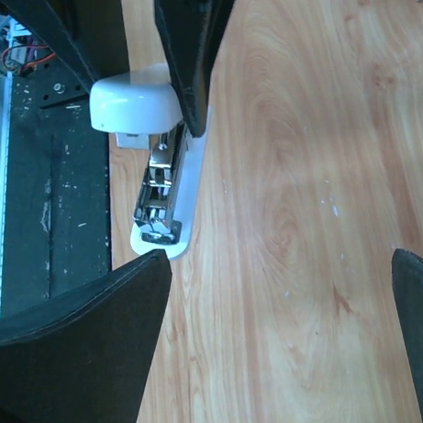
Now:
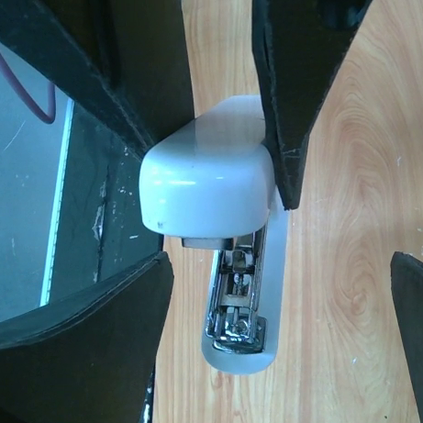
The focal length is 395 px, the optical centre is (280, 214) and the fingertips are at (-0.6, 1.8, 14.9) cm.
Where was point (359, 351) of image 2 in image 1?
[290, 285]
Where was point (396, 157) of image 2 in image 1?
[303, 127]
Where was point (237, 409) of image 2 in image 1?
[192, 355]
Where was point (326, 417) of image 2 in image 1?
[269, 342]
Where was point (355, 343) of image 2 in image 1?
[286, 279]
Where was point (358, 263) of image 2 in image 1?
[281, 215]
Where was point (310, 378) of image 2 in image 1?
[253, 316]
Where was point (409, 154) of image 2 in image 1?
[313, 123]
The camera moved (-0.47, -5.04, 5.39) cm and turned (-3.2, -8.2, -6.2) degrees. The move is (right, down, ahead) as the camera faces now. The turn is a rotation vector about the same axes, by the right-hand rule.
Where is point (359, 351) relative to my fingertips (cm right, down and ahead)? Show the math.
Same point in image 1: (290, 285)
Lens distortion: small
Without the rotation = (290, 285) rotated by (3.2, 8.2, 6.2) degrees = (340, 267)
Disparity in y = 267 - 351 = -84 px
Pixels from centre = 267 - 214 = 53 px
Depth = (focal length * move down - pixels from centre * move ahead) / disparity = (395 * (-5.04) - 53 * 5.39) / (-84) = (-1990.8 - 285.67) / (-84) = -2276.47 / (-84) = 27.1 cm
Right of the camera = (x - centre x) * depth / focal length = (359 - 280) * 27.1 / 395 = 5.4 cm
Down from the camera = (y - centre y) * depth / focal length = (351 - 214) * 27.1 / 395 = 9.4 cm
Offset = (right, down, depth) - fingertips = (5.4, 9.4, 27.1) - (-0.6, 1.8, 14.9) = (6.0, 7.6, 12.2) cm
Between the fingers? no
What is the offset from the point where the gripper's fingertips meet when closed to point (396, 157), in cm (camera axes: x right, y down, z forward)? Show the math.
Same point in image 1: (303, 127)
Lens distortion: small
Without the rotation = (303, 127) rotated by (3.2, 8.2, 6.2) degrees = (372, 108)
Disparity in y = 108 - 157 = -49 px
Pixels from centre = 108 - 214 = -106 px
Depth = (focal length * move down - pixels from centre * move ahead) / disparity = (395 * (-5.04) - (-106) * 5.39) / (-49) = (-1990.8 - (-571.34)) / (-49) = -1419.46 / (-49) = 29.0 cm
Right of the camera = (x - centre x) * depth / focal length = (396 - 280) * 29.0 / 395 = 8.5 cm
Down from the camera = (y - centre y) * depth / focal length = (157 - 214) * 29.0 / 395 = -4.2 cm
Offset = (right, down, depth) - fingertips = (8.5, -4.2, 29.0) - (-0.6, 1.8, 14.9) = (9.1, -6.0, 14.1) cm
Between the fingers? no
